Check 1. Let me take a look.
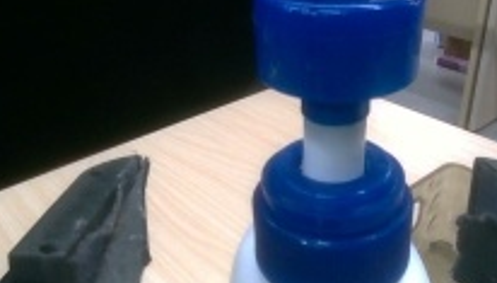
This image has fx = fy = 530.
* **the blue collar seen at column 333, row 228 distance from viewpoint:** 0.103m
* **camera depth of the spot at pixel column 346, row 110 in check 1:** 0.098m
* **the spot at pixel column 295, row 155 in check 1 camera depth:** 0.116m
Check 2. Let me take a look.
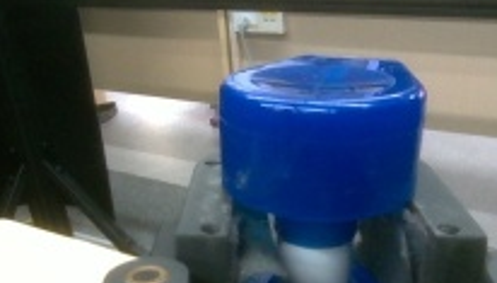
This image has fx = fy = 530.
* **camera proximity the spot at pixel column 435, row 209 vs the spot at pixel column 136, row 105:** the spot at pixel column 435, row 209
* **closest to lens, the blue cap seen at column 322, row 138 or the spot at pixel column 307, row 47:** the blue cap seen at column 322, row 138
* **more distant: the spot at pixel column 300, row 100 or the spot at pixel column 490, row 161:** the spot at pixel column 490, row 161
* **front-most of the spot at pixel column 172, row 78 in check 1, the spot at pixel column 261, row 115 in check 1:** the spot at pixel column 261, row 115 in check 1
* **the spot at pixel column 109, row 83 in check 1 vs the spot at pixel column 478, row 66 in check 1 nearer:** the spot at pixel column 109, row 83 in check 1
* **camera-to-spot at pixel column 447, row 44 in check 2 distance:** 1.412m
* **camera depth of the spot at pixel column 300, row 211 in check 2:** 0.077m
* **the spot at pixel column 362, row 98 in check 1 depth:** 0.090m
